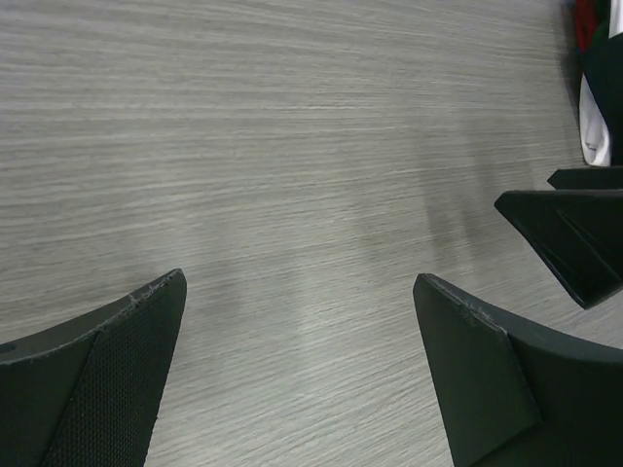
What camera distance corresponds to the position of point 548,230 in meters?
0.219

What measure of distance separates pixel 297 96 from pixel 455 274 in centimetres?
18.0

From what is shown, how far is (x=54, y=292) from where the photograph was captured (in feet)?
0.600

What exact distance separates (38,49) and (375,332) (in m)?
0.254

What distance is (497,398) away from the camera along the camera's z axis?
9.0cm

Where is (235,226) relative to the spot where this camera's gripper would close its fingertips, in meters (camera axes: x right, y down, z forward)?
(-0.043, -0.024, 0.079)

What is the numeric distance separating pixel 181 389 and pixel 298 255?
0.101 metres

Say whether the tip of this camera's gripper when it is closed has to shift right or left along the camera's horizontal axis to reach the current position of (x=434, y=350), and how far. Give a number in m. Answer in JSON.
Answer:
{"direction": "right", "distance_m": 0.046}

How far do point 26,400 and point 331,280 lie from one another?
0.645 feet

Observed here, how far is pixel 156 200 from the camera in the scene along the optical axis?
0.690 feet

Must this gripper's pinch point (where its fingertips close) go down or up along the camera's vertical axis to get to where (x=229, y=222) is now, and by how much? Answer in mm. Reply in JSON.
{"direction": "up", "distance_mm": 26}

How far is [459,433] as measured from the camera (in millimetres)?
110

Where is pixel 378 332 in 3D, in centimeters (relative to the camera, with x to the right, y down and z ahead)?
(4.5, 6.6, 26.0)

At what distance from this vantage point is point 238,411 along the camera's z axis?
0.693 ft

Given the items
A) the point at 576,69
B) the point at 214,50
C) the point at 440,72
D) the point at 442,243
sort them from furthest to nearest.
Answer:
1. the point at 576,69
2. the point at 440,72
3. the point at 442,243
4. the point at 214,50

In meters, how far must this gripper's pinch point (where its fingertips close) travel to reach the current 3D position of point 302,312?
0.093

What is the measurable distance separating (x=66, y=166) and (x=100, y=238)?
4.1 cm

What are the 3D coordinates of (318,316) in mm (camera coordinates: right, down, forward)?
(4, 51, 242)

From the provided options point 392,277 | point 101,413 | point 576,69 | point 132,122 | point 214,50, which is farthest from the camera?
point 576,69

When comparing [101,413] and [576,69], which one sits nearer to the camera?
[101,413]

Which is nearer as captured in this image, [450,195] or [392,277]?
[392,277]

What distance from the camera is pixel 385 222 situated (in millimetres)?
278

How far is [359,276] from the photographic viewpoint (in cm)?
26.0

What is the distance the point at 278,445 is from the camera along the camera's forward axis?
21.8 centimetres

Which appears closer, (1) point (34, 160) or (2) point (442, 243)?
(1) point (34, 160)

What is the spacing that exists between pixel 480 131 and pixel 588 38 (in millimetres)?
221

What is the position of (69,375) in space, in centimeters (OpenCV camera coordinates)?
(-4.8, 2.8, 7.5)
